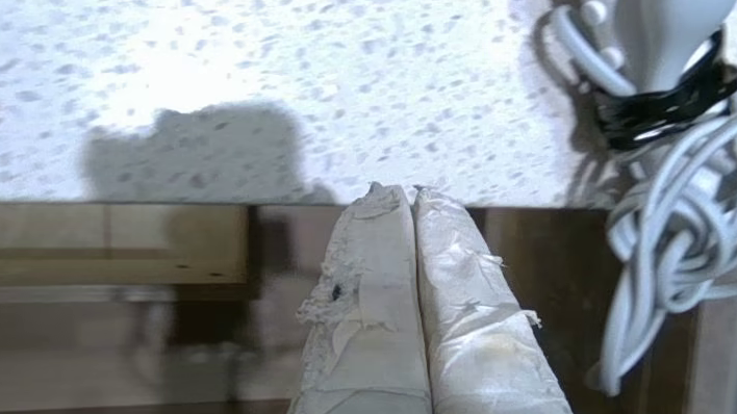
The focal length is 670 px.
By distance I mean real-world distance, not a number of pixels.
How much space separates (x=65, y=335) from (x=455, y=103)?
0.649 m

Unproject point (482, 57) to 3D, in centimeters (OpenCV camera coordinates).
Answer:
(4.3, -5.7, 26.1)

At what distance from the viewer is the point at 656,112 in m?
0.238

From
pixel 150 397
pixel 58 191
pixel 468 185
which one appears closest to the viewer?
pixel 58 191

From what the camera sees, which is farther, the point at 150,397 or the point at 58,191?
the point at 150,397

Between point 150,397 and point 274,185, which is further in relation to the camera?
point 150,397

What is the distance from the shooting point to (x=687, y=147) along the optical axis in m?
0.239

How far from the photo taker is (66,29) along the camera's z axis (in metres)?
0.221

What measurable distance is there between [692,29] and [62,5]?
0.206 m

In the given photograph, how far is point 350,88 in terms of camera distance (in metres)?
0.247

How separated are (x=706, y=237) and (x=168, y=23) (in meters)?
0.209

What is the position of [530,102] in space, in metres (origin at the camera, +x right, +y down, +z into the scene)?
(0.063, -0.041, 0.269)

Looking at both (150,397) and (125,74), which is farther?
(150,397)

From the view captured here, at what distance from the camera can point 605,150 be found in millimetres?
280

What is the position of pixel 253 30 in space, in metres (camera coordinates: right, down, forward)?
(-0.041, -0.061, 0.238)

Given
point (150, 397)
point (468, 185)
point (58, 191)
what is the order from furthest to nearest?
point (150, 397) > point (468, 185) > point (58, 191)

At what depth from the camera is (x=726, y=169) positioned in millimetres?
250

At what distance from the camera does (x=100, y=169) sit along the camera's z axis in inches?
8.89

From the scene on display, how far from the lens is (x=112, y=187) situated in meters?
0.228

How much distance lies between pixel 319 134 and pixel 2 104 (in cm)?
10.5

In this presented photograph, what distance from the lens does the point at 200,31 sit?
0.764ft

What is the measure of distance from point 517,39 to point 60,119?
0.169m

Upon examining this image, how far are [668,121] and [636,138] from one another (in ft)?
0.039
